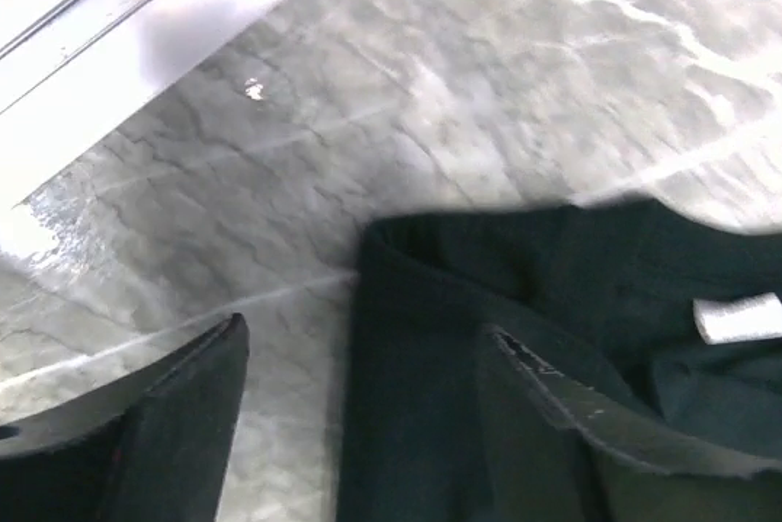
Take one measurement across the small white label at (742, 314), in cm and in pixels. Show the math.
Actual span ≈ 1.6 cm
Opposite edges: (741, 300), (744, 341)
Span in the image = √((744 - 741)² + (341 - 300)²) = 41 px
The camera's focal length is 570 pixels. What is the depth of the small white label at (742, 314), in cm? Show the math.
Distance from the camera = focal length · actual span / span in the image = 570 · 1.6 / 41 = 22.2 cm
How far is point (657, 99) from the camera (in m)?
0.169
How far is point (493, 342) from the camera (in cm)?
13.3
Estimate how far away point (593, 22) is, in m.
0.153
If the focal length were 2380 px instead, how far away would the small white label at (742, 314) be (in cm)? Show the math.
Distance from the camera = focal length · actual span / span in the image = 2380 · 1.6 / 41 = 92.9 cm
